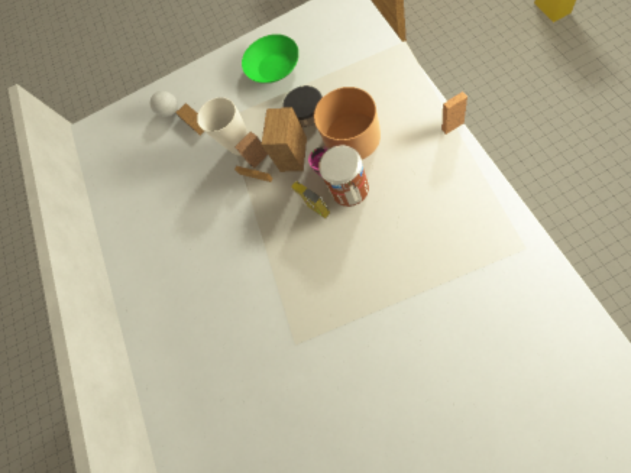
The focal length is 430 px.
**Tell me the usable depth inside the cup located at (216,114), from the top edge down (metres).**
0.114

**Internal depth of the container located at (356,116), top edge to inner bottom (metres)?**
0.084

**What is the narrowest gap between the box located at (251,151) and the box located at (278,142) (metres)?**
0.029

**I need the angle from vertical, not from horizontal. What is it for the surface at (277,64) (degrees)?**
90

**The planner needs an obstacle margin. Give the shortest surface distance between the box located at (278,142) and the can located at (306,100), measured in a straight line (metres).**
0.025

